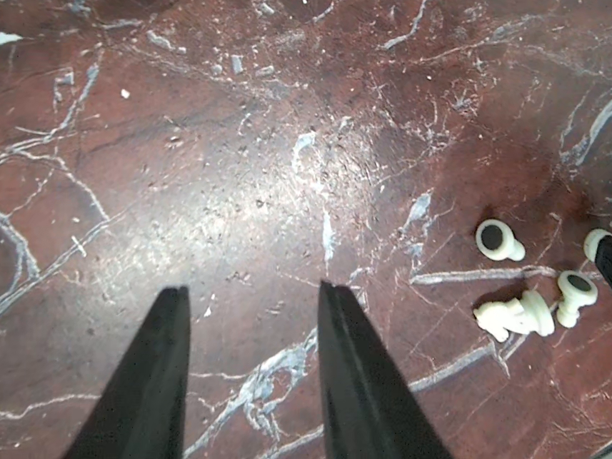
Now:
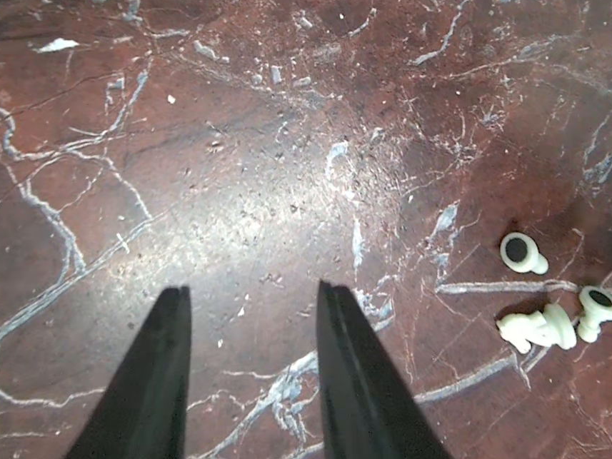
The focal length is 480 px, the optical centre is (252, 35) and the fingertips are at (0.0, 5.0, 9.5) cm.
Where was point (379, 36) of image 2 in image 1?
[345, 21]
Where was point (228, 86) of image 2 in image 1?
[186, 77]
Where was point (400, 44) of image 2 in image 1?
[368, 29]
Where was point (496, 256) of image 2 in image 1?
[472, 244]
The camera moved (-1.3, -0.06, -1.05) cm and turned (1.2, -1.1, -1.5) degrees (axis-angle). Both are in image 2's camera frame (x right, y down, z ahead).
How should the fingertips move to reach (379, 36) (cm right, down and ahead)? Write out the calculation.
In image 1: (345, 21)
Lens distortion: small
Corrected for the turn = (345, 21) rotated by (-1.2, 1.1, 1.5) degrees = (355, 34)
Disparity in x = 355 - 379 = -24 px
Pixels from centre = 355 - 252 = 103 px
Depth = (focal length * move right - pixels from centre * move ahead) / disparity = (480 * (-1.3) - 103 * (-1.05)) / (-24) = (-624 - (-108.15)) / (-24) = -515.85 / (-24) = 21.5 cm
Right of the camera = (x - centre x) * depth / focal length = (379 - 252) * 21.5 / 480 = 5.7 cm
Down from the camera = (y - centre y) * depth / focal length = (36 - 35) * 21.5 / 480 = 0.0 cm
From the fingertips = (right, down, depth) - fingertips = (5.7, 0.0, 21.5) - (0.0, 5.0, 9.5) = (5.7, -5.0, 12.0) cm
Between the fingers? no
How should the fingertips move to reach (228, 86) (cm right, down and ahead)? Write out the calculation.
In image 1: (186, 77)
Lens distortion: small
Corrected for the turn = (186, 77) rotated by (-1.2, 1.1, 1.5) degrees = (194, 85)
Disparity in x = 194 - 228 = -34 px
Pixels from centre = 194 - 252 = -58 px
Depth = (focal length * move right - pixels from centre * move ahead) / disparity = (480 * (-1.3) - (-58) * (-1.05)) / (-34) = (-624 - 60.9) / (-34) = -684.9 / (-34) = 20.1 cm
Right of the camera = (x - centre x) * depth / focal length = (228 - 252) * 20.1 / 480 = -1.0 cm
Down from the camera = (y - centre y) * depth / focal length = (86 - 35) * 20.1 / 480 = 2.1 cm
From the fingertips = (right, down, depth) - fingertips = (-1.0, 2.1, 20.1) - (0.0, 5.0, 9.5) = (-1.0, -2.9, 10.6) cm
Between the fingers? no
